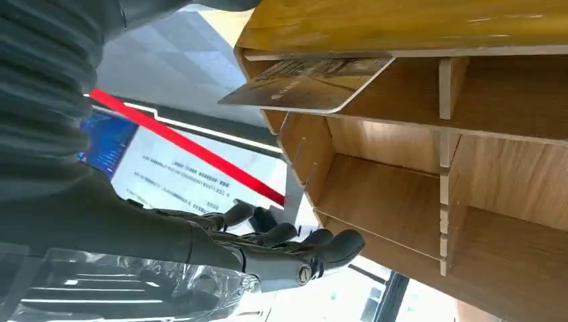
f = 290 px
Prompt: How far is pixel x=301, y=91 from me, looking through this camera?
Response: 9.7cm from the camera.

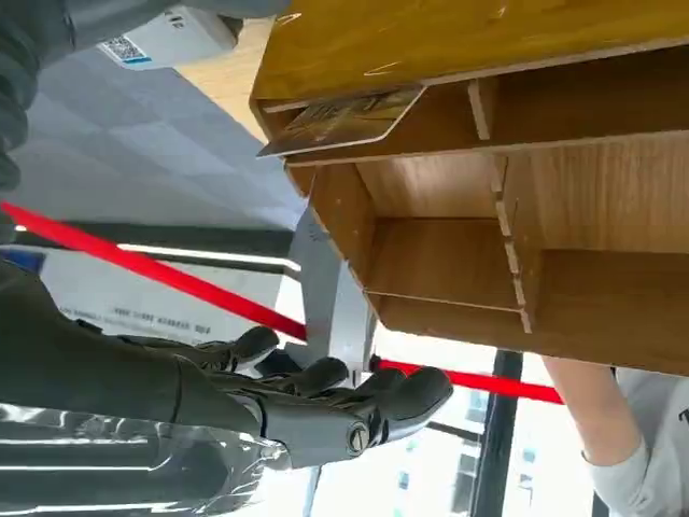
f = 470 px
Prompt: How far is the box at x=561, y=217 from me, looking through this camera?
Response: 24.8cm from the camera.

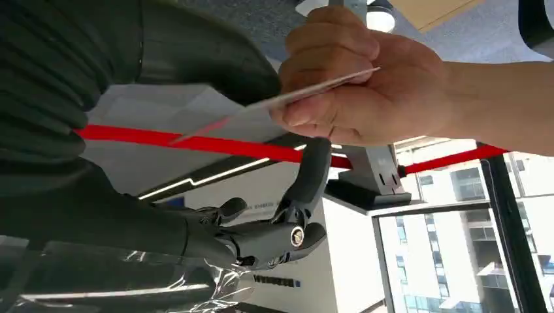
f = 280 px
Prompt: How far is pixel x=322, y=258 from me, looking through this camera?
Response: 290.2cm from the camera.

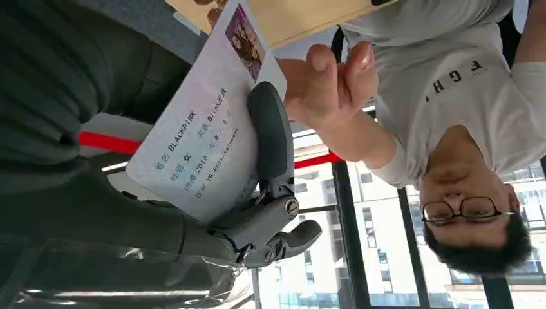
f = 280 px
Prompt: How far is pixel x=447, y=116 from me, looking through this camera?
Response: 64.0cm from the camera.

